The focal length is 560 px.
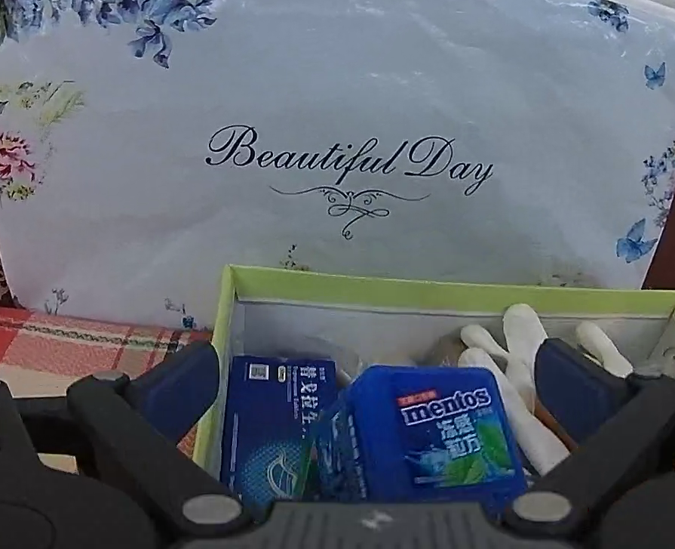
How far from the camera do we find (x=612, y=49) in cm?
29.1

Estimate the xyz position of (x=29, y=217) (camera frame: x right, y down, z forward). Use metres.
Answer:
(-0.201, -0.031, 0.324)

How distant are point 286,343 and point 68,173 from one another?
6.57 inches

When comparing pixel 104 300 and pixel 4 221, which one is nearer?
pixel 4 221

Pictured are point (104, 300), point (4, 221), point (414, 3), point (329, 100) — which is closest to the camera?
point (414, 3)

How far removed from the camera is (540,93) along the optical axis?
12.00 inches

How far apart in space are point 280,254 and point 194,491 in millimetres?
289

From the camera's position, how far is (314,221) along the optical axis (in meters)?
0.342

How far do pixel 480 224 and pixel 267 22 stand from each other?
18.1 cm

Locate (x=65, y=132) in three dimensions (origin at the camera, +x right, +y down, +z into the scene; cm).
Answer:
(-16.2, -7.9, 29.5)

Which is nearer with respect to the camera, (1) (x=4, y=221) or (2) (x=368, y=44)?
(2) (x=368, y=44)

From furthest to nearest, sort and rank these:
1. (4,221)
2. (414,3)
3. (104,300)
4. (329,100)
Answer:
(104,300) → (4,221) → (329,100) → (414,3)

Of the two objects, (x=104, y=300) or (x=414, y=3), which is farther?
(x=104, y=300)

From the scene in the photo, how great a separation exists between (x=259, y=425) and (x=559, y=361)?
17.4cm

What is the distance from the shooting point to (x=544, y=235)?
358 mm

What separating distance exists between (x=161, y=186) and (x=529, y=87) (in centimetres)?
22.7

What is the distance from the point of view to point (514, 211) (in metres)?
0.346

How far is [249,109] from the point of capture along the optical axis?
0.980 ft

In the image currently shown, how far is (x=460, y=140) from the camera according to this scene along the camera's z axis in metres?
0.318

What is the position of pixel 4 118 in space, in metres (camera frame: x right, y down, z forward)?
(-0.202, -0.087, 0.284)

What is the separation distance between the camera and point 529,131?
1.041ft

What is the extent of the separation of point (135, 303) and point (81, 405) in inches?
11.72

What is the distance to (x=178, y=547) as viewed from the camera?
2.32 inches
